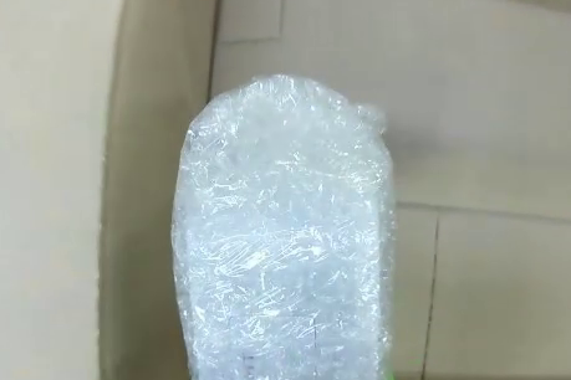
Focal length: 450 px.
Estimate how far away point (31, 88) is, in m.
0.131
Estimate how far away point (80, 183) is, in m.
0.132
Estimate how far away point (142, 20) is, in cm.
14.5
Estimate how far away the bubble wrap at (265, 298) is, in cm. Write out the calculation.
Physical size: about 4.9 cm
Opposite edges: (178, 298), (391, 298)
Size in pixels = 391 - 178 = 213 px
Depth = focal length * physical size / size in pixels = 450 * 4.9 / 213 = 10.4 cm
